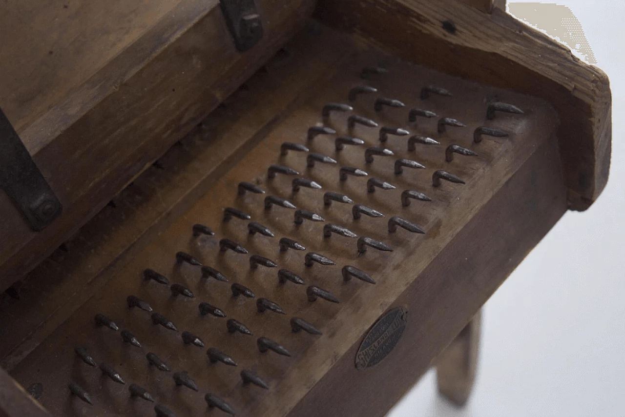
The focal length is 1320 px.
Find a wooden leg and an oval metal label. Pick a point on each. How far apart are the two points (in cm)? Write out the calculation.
Wooden leg: at (460, 364), depth ≈ 136.3 cm
Oval metal label: at (382, 338), depth ≈ 93.0 cm
Difference in the image plane ≈ 12.5 cm
Depth difference = 136.3 − 93.0 = 43.3 cm
Distance = √(difference in the image plane² + depth difference²) = √(12.5² + 43.3²) = 45.1 cm
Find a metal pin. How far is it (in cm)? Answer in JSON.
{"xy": [488, 133], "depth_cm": 97.6}
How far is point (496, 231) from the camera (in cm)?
100.4
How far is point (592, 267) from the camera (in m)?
1.55
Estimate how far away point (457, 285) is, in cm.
98.8
